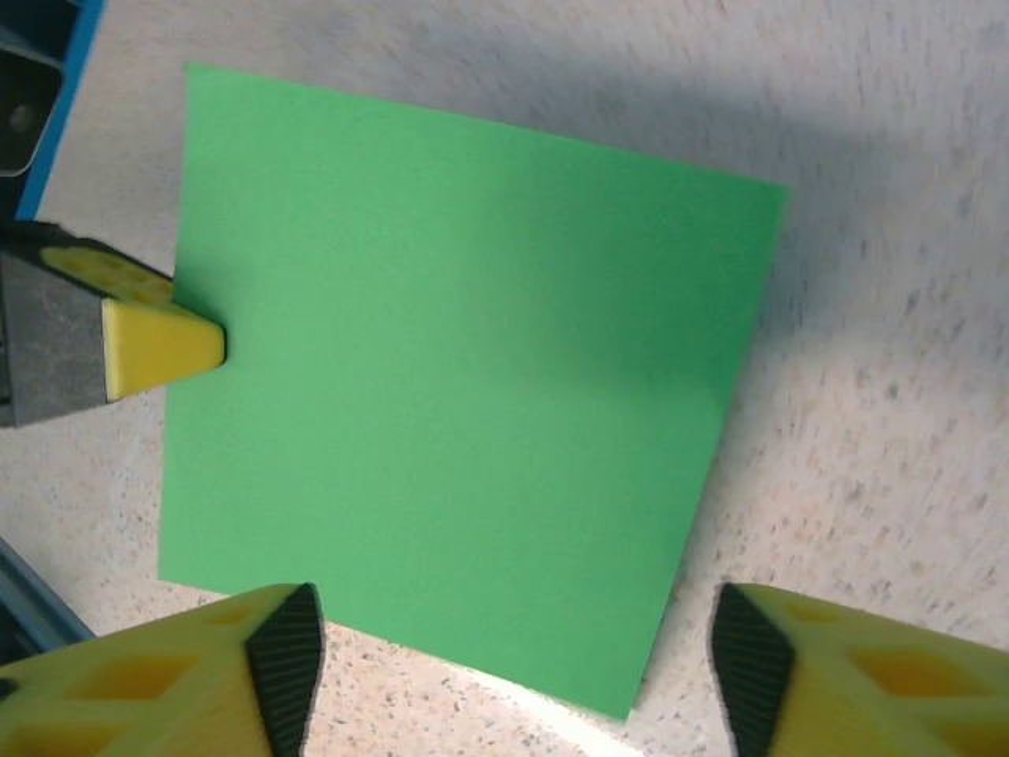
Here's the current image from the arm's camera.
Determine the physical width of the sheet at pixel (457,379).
Probably around 17.3cm.
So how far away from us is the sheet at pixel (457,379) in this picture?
Roughly 21.1cm.
